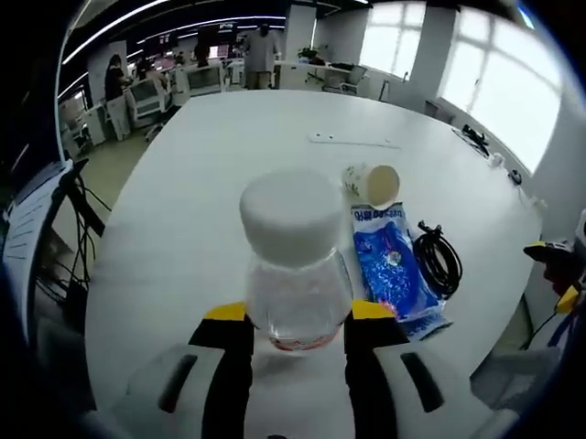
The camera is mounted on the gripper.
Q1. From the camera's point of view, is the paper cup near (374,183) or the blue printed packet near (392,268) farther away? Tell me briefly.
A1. The paper cup.

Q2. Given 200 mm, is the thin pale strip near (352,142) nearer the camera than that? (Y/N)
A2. N.

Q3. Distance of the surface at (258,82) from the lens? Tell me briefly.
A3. Roughly 2191 mm.

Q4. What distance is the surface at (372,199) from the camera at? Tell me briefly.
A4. The camera is 270 mm from the surface at (372,199).

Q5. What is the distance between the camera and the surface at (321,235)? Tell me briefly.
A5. Estimated at 59 mm.

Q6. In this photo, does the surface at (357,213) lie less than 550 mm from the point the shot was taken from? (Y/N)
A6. Y.

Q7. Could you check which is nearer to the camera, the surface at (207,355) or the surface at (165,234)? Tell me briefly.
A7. The surface at (207,355), by the look of it.

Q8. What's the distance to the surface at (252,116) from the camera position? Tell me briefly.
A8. 534 mm, roughly.

